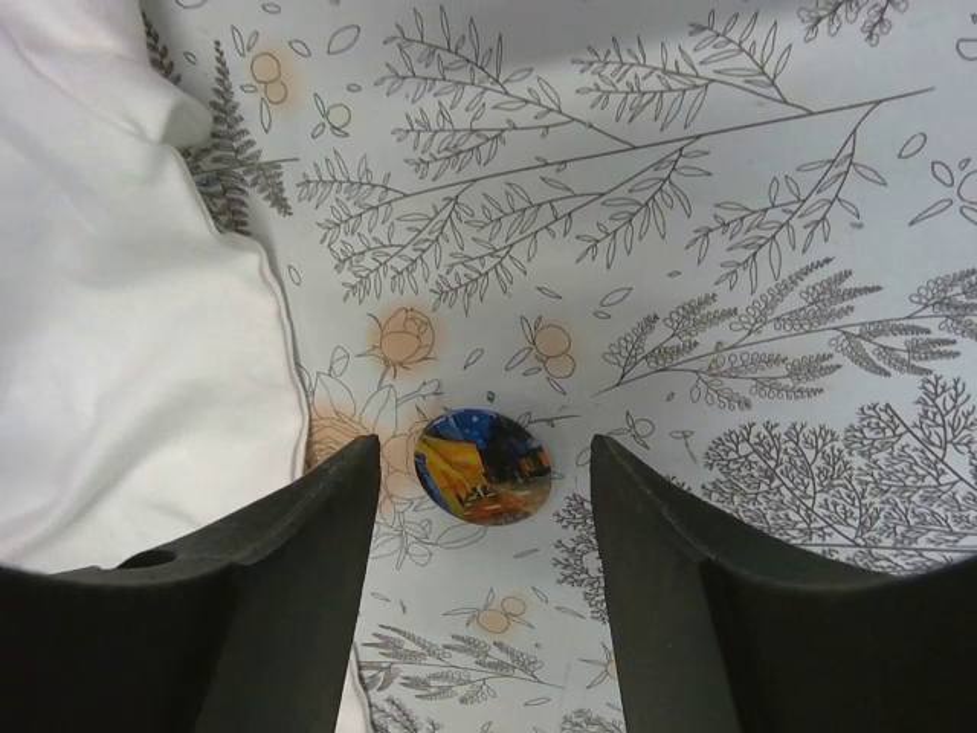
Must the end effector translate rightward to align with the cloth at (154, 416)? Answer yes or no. no
